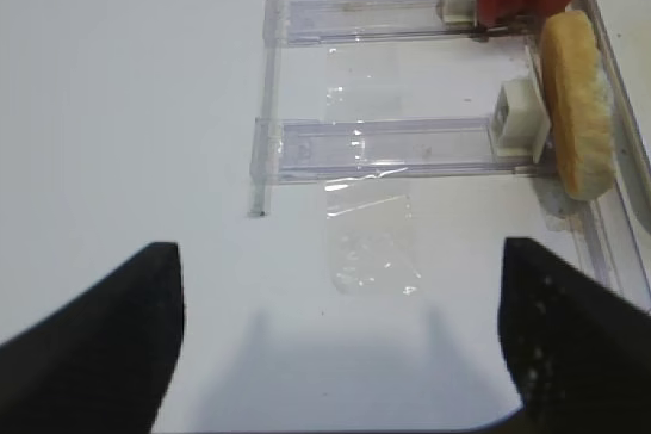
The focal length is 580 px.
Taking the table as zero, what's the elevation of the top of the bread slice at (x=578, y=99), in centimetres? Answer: 9.2 cm
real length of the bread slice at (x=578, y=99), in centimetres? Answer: 8.1 cm
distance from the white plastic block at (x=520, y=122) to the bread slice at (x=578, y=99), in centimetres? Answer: 5.6 cm
